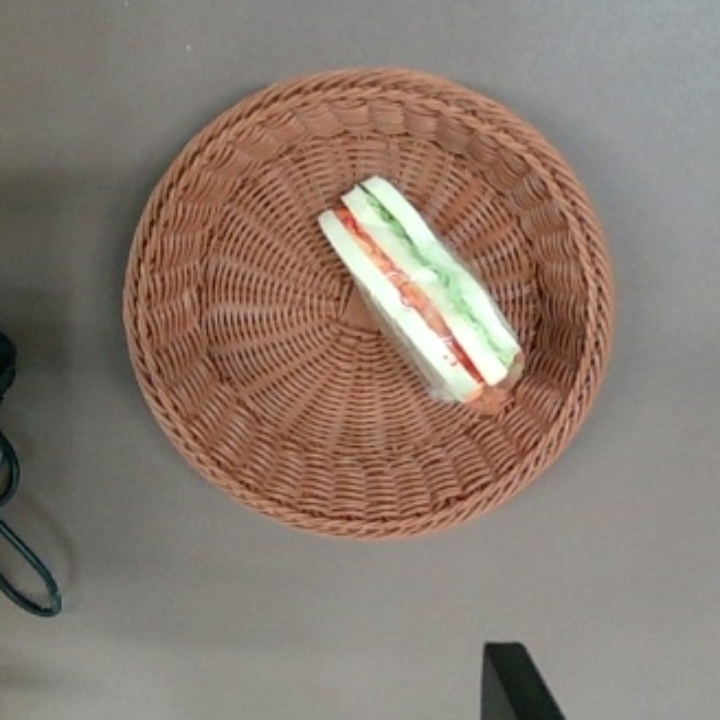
the round orange-brown basket physical width: 288 mm
estimated depth of the sandwich: 465 mm
the sandwich physical width: 54 mm
